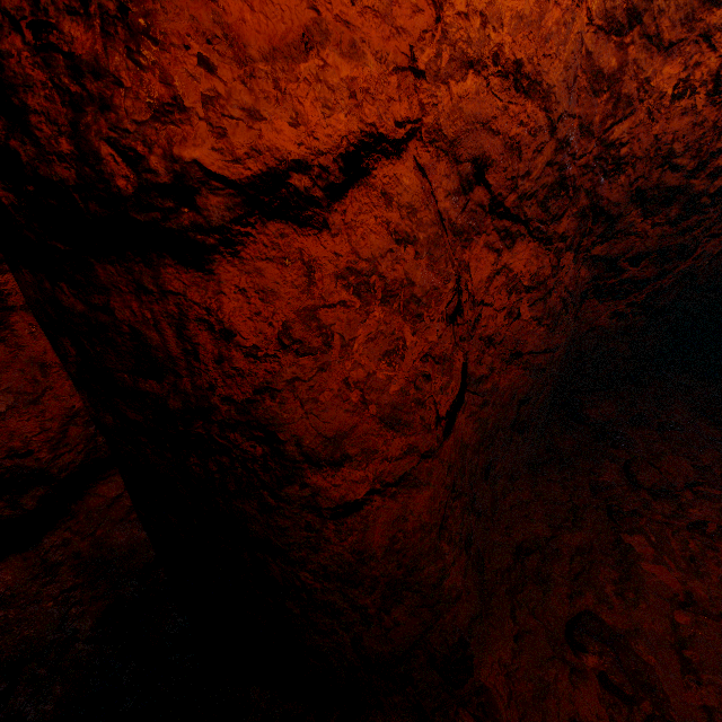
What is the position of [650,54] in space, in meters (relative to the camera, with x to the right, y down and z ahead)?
(1.45, -1.54, 1.81)

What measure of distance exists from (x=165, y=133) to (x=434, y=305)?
1.11m

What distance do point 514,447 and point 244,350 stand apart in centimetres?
191

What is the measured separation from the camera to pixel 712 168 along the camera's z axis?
2.20 m

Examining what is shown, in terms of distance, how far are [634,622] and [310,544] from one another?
1438 millimetres

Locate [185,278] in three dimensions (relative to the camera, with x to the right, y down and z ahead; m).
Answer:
(-0.49, -0.23, 1.02)

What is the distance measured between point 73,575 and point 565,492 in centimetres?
246

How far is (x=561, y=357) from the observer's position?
2.57 m

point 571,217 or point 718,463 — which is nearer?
point 571,217

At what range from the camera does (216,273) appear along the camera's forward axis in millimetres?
1028

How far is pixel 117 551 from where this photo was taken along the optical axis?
1.41 m

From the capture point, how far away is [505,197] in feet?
5.72

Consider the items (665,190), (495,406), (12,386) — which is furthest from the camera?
(665,190)

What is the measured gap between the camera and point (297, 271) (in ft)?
3.72

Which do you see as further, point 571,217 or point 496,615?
point 571,217

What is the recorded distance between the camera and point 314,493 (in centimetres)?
124

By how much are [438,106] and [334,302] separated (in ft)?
2.74

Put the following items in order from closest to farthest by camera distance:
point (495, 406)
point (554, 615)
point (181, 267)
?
point (181, 267) < point (554, 615) < point (495, 406)

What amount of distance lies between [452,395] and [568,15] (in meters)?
1.66

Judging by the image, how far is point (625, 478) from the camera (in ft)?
7.36

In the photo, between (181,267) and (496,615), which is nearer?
(181,267)

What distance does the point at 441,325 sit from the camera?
164 cm

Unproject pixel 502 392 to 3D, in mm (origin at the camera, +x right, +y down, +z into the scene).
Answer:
(832, 182, 2121)
